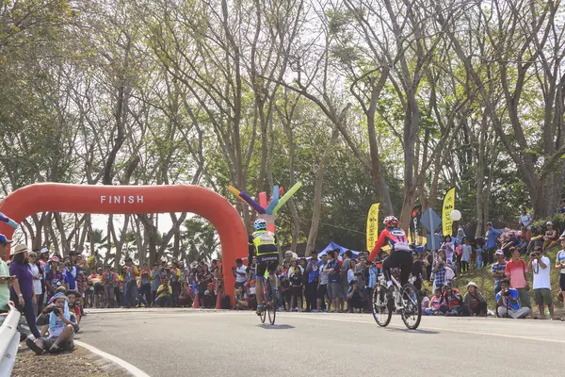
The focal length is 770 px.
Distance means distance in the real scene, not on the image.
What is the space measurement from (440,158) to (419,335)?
19.8m

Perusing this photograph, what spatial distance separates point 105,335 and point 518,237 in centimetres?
1397

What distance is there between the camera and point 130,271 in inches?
1185

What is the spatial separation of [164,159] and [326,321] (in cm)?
2653

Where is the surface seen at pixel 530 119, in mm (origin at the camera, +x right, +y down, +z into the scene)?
(12513, -3490, 38719)

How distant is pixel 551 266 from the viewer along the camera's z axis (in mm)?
23172

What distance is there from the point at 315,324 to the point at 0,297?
5879 millimetres

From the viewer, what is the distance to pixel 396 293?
463 inches

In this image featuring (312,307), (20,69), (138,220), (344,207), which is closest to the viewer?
(20,69)

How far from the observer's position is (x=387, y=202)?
26.1 meters

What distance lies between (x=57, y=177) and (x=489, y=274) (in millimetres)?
22589

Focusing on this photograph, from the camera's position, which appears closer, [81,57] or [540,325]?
[540,325]

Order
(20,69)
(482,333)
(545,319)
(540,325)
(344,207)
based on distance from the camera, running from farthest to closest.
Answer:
(344,207)
(20,69)
(545,319)
(540,325)
(482,333)

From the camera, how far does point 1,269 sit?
9.83 metres

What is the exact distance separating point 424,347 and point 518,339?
1449 mm

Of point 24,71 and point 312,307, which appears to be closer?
point 24,71

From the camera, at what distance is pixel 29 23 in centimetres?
1769

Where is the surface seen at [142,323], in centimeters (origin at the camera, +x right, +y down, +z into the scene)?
(-306, 296, 1681)

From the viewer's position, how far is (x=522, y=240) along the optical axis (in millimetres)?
23422

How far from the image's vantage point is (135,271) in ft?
98.7

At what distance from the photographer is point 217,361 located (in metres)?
8.88

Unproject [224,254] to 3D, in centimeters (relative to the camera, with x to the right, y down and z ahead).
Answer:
(-198, 224, 2631)

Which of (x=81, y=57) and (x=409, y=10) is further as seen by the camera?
(x=409, y=10)
